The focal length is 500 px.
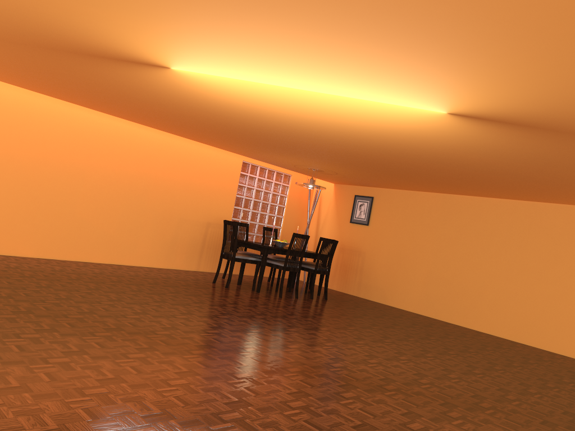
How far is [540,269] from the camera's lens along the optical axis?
593 cm

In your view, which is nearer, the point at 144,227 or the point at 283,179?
the point at 144,227

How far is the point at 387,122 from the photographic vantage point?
11.7 ft

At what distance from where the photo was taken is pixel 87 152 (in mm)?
5814

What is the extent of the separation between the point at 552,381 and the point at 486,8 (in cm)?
352

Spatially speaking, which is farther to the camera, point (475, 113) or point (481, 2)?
point (475, 113)

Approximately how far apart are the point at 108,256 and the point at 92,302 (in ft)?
7.84

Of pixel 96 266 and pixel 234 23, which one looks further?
pixel 96 266

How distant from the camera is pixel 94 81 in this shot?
13.1ft

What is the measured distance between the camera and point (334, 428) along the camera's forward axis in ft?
7.31

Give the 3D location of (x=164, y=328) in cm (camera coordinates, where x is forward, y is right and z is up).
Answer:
(347, -86, -78)

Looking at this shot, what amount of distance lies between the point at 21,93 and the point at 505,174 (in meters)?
4.98

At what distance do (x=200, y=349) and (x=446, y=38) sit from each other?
7.31ft

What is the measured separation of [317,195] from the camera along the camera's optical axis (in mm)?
8143

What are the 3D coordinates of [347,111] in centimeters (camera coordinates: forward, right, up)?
(345, 41, 72)

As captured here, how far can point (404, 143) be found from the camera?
13.7 feet

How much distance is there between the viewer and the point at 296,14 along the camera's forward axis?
6.73 feet

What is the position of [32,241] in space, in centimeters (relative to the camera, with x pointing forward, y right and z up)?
(550, -282, -29)

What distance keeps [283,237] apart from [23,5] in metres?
6.01

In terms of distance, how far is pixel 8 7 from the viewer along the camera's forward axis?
2.62 metres

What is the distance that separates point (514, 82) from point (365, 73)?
723 millimetres

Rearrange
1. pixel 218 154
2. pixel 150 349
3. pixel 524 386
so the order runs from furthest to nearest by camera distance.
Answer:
pixel 218 154 → pixel 524 386 → pixel 150 349

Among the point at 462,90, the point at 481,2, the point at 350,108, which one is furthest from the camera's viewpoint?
the point at 350,108
